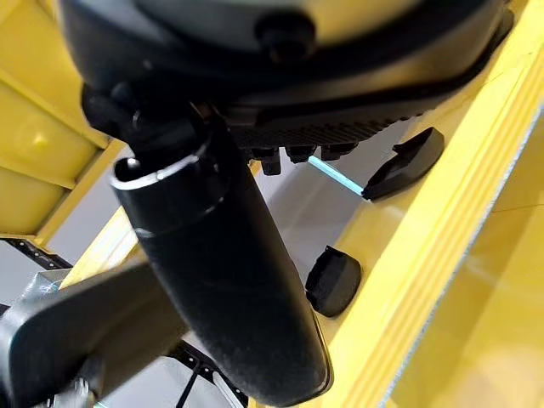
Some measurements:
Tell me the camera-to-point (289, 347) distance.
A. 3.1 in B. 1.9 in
A.
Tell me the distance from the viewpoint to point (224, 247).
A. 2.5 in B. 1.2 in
A.
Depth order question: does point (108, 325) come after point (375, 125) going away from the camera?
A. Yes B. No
A.
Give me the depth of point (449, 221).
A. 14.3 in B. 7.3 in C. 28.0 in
A.
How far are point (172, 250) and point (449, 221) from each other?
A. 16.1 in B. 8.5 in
A.
